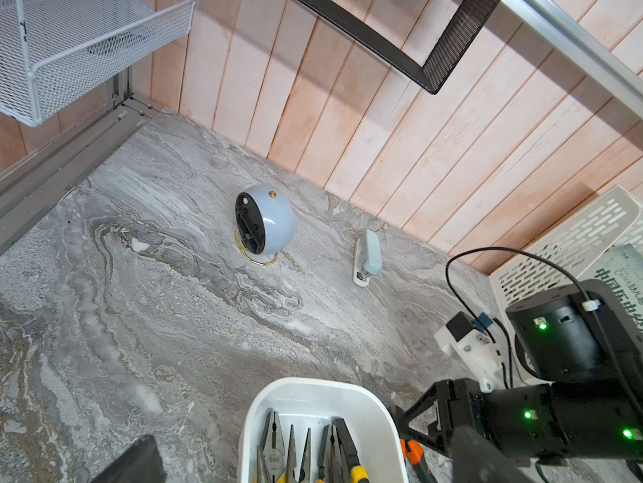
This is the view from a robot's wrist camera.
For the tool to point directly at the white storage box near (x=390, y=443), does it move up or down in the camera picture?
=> Shift down, then it points at the white storage box near (x=390, y=443).
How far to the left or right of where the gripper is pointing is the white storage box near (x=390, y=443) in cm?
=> Approximately 8.7 centimetres to the right.
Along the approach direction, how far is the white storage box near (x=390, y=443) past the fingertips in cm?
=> Still 13.8 centimetres.
